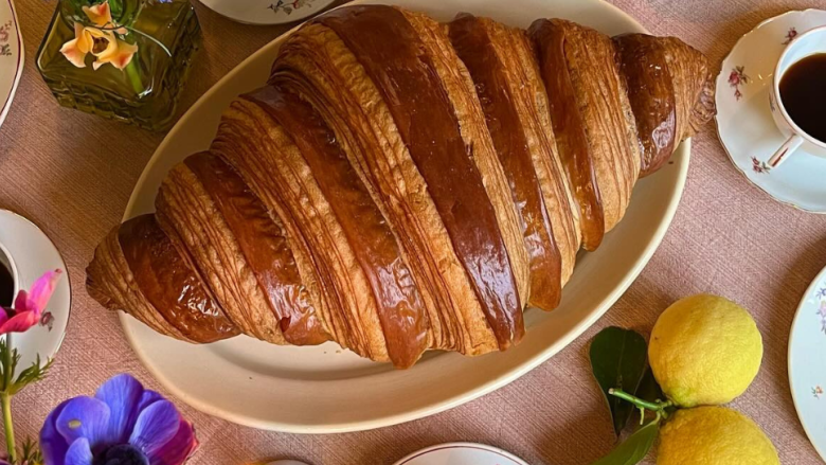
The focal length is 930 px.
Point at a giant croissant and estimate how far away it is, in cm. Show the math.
Position in the image: (406, 183)
Endpoints: (92, 293), (711, 77)
Size in the image = sqrt((711 - 92)^2 + (293 - 77)^2) = 656 px
True size ≈ 36.7 cm
Distance = focal length * true size / size in the image = 930 * 36.7 / 656 = 52.0 cm
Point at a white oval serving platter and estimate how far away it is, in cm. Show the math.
Position in the image: (440, 375)
Endpoints: (198, 409), (639, 28)
Size in the image = sqrt((639 - 198)^2 + (409 - 28)^2) = 583 px
True size ≈ 37.7 cm
Distance = focal length * true size / size in the image = 930 * 37.7 / 583 = 60.1 cm
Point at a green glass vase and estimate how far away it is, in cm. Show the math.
Position in the image: (148, 64)
Endpoints: (59, 102), (193, 11)
Size in the image = sqrt((193 - 59)^2 + (102 - 11)^2) = 162 px
True size ≈ 10.0 cm
Distance = focal length * true size / size in the image = 930 * 10.0 / 162 = 57.4 cm
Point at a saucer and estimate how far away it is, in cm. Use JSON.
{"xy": [803, 166], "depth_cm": 62.9}
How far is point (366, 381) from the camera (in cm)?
60.4
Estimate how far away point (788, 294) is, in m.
0.628
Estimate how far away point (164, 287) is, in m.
0.511
